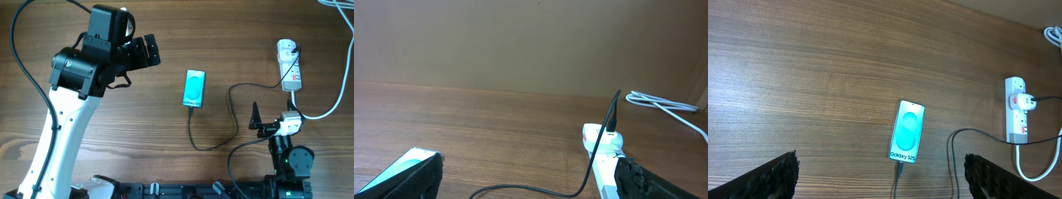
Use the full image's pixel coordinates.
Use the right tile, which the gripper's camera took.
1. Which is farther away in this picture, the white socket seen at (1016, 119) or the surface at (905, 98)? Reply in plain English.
Between the white socket seen at (1016, 119) and the surface at (905, 98), the more distant from the lens is the white socket seen at (1016, 119).
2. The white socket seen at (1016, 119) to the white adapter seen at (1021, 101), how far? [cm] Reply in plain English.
The real-world distance between the white socket seen at (1016, 119) and the white adapter seen at (1021, 101) is approximately 5.8 centimetres.
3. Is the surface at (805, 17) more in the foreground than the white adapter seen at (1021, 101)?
yes
